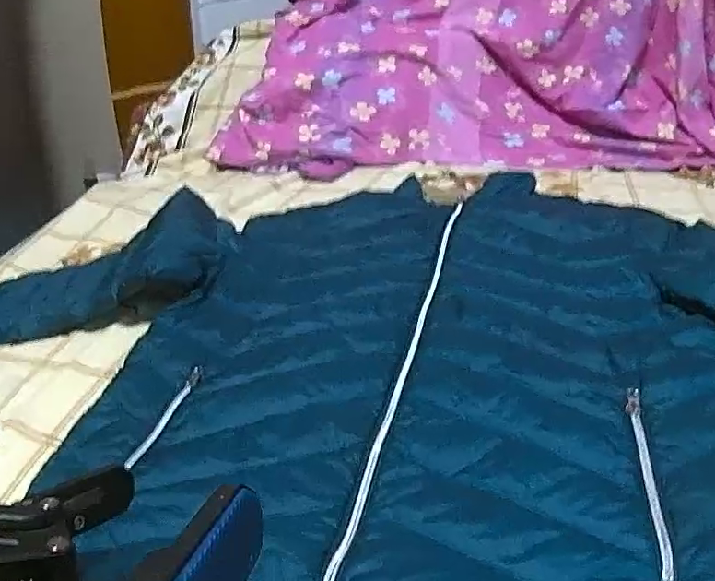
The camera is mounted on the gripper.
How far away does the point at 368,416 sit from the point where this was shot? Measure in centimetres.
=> Around 40.0 centimetres
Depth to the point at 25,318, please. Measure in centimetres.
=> Around 63.2 centimetres
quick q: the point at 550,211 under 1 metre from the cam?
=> Yes
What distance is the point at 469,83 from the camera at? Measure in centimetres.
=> Around 109.3 centimetres
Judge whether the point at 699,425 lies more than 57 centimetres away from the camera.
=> No
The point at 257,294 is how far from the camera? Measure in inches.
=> Around 22.9 inches
